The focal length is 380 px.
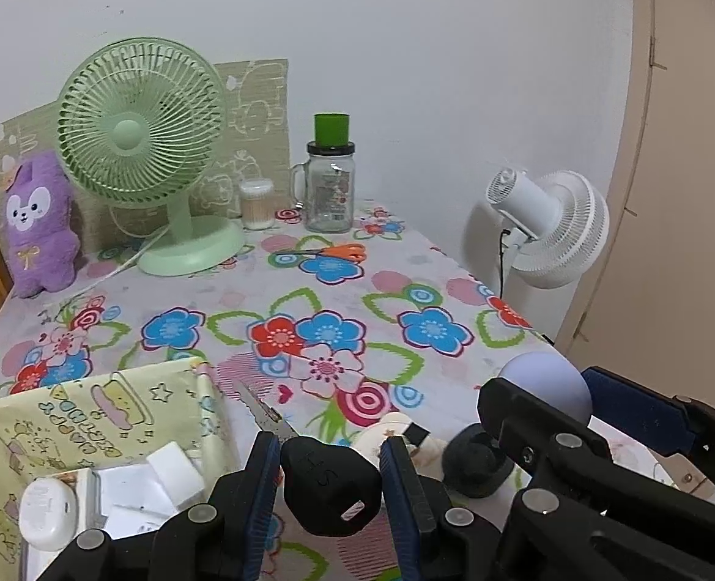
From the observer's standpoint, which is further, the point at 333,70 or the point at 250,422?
the point at 333,70

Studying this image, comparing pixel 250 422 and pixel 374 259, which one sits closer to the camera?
pixel 250 422

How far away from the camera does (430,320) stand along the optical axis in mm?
415

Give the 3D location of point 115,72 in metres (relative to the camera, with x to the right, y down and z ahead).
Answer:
(-0.245, -0.248, 0.291)

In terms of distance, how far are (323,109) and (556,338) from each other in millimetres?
1246

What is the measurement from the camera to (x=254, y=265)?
50.0 centimetres

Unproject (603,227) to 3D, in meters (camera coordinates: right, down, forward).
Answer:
(0.514, -0.150, 0.659)

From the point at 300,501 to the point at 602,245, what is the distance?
2.592 feet

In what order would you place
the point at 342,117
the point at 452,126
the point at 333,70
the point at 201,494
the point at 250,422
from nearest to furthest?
the point at 201,494
the point at 250,422
the point at 342,117
the point at 333,70
the point at 452,126

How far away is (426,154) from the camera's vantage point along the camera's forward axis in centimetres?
75.6

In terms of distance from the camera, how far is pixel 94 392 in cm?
18.7

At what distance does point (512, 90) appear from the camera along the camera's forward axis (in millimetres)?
745

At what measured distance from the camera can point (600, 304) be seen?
1.154 meters

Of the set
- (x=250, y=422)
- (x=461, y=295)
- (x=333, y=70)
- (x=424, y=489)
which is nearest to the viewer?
(x=424, y=489)

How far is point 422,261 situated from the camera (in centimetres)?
53.2

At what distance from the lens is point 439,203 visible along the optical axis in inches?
33.03

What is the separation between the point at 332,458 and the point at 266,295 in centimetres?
34.8

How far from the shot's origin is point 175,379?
0.678 feet

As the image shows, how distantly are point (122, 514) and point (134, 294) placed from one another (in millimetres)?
336

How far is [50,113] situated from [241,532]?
661 mm

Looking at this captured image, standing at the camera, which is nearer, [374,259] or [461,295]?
[461,295]

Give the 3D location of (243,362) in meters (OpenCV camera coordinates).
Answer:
(-0.109, 0.068, 0.343)

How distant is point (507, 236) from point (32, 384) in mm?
860
